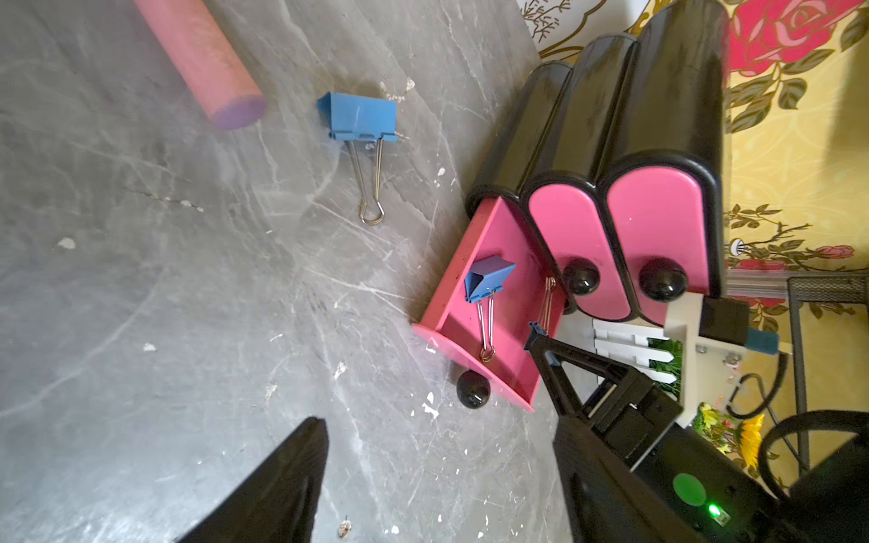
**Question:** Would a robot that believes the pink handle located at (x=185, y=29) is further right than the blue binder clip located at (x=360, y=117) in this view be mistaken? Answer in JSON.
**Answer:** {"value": "yes"}

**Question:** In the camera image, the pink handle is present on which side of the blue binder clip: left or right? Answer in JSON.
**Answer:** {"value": "left"}

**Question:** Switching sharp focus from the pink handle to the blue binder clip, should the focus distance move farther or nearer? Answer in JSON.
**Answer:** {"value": "farther"}

